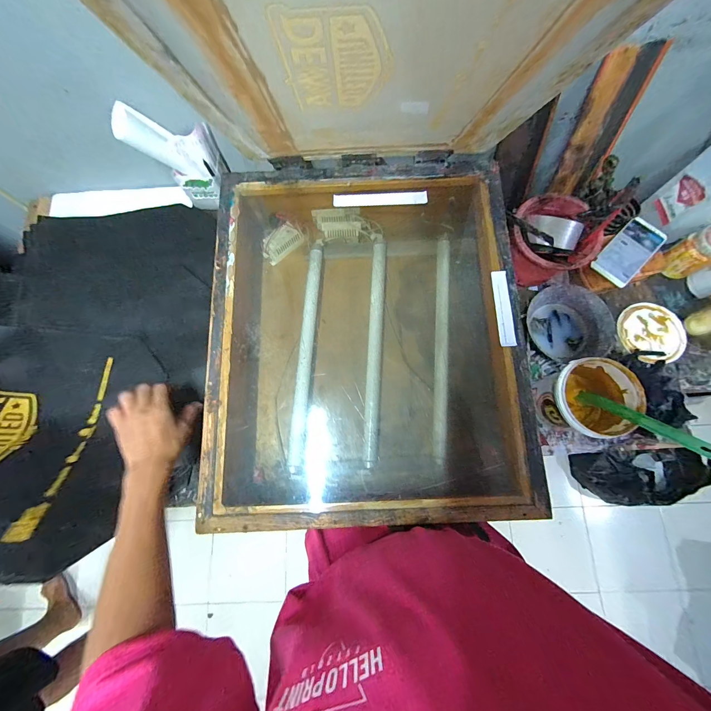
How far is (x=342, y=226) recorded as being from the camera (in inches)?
25.18

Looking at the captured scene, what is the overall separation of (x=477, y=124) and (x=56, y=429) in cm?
80.7

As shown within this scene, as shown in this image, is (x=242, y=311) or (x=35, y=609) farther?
(x=35, y=609)

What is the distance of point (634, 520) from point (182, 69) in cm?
181.7

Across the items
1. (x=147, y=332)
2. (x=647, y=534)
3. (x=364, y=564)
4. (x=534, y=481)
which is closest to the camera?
(x=364, y=564)

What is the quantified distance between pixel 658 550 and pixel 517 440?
4.274 feet

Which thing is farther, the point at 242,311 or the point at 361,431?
the point at 242,311

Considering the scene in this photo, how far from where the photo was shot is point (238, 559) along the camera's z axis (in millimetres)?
1269

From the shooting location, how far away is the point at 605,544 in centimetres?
120.8

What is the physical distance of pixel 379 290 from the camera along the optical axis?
61.5cm

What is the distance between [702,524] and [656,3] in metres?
1.71

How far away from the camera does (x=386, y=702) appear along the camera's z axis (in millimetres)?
170

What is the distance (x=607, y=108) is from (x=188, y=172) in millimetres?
791

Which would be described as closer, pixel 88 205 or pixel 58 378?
pixel 58 378

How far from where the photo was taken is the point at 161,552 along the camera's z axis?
1.244 feet

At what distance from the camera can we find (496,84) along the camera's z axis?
0.33 m

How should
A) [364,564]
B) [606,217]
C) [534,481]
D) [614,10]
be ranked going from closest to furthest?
[614,10] → [364,564] → [534,481] → [606,217]

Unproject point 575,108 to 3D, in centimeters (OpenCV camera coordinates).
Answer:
(41.8, -46.7, 59.7)

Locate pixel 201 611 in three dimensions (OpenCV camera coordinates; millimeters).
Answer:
(-583, 968, 1190)

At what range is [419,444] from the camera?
58.3 centimetres

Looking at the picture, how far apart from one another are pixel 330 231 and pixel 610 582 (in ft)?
5.10

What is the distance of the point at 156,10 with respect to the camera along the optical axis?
21.3 cm

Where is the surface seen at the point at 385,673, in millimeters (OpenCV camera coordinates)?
(17, 186, 184)
